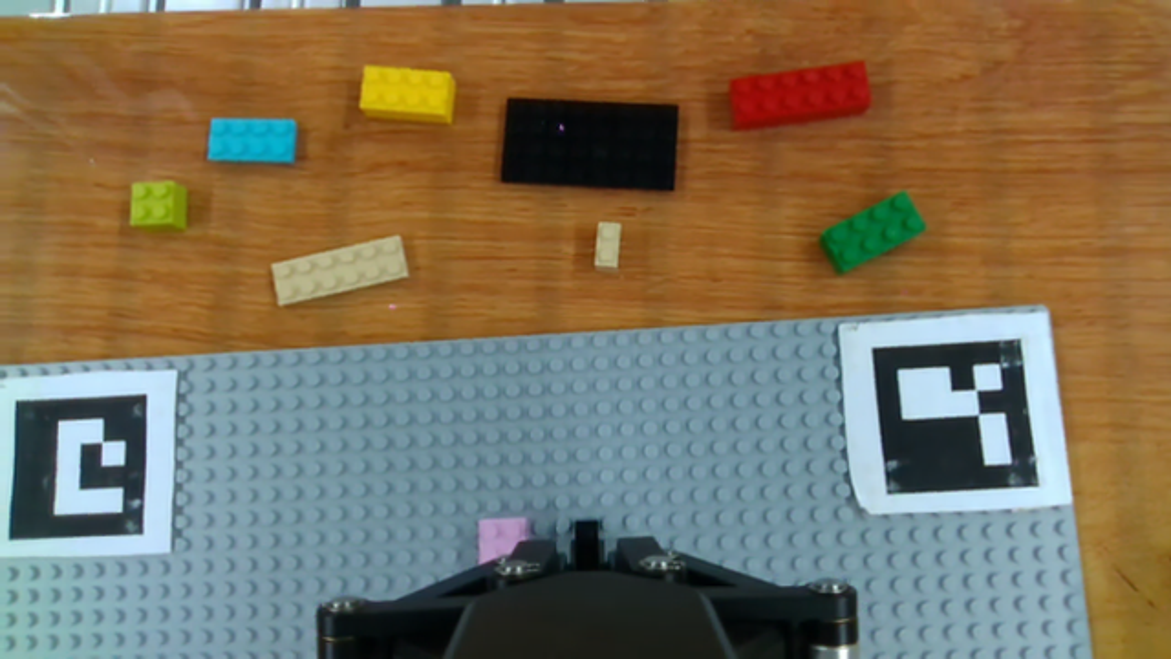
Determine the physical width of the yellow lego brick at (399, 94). Approximately 2cm
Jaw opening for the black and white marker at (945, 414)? Approximately 7cm
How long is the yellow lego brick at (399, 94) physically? Approximately 3cm
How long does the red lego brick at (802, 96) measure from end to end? Approximately 5cm
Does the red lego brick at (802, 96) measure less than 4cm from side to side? Yep
